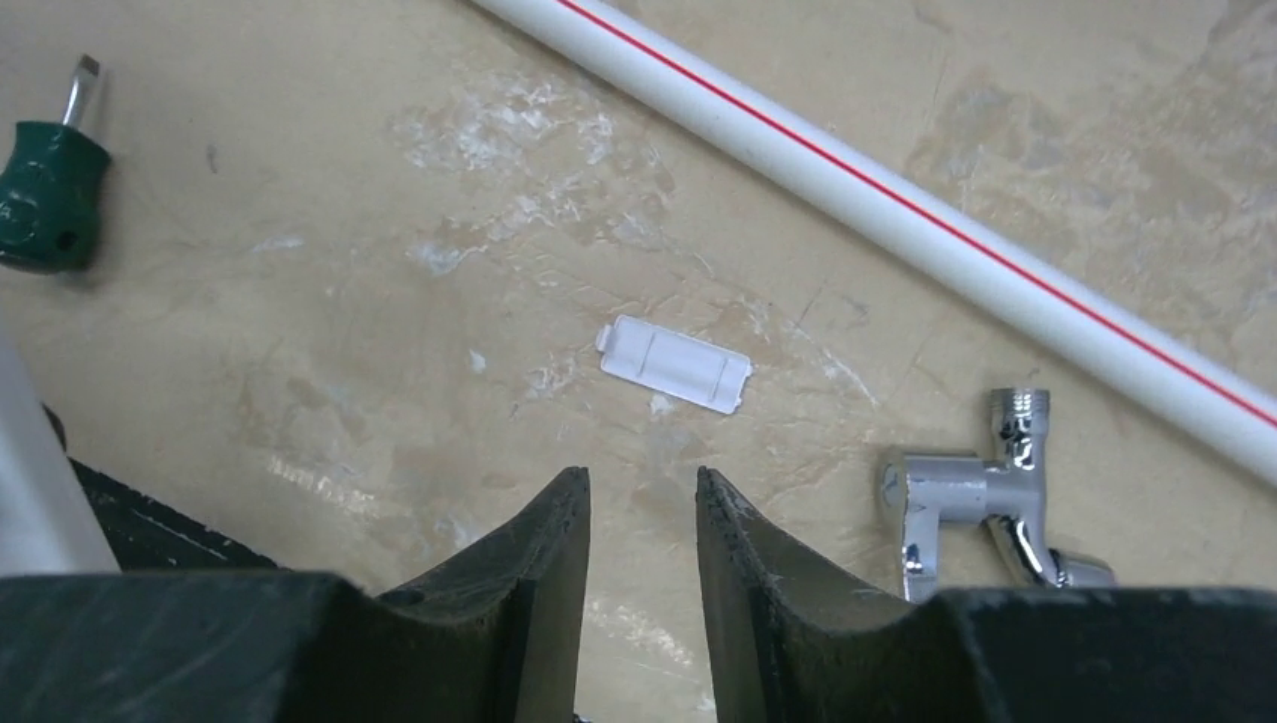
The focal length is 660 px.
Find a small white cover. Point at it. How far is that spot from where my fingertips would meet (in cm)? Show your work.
Where the fingertips would meet: at (642, 486), depth ≈ 14.8 cm
Small white cover: at (684, 368), depth ≈ 25.8 cm
Forward = object depth − fingertip depth = 25.8 − 14.8 = 11.0 cm
Right of the fingertips ≈ 1.5 cm
Down from the fingertips ≈ -2.7 cm
Distance = √(forward² + right² + down²) = √(11.0² + 1.5² + (-2.7)²) = 11.4 cm
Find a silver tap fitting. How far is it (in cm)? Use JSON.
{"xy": [941, 488], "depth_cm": 22.2}
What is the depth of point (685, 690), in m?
0.250
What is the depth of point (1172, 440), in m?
0.244
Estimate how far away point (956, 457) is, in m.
0.233
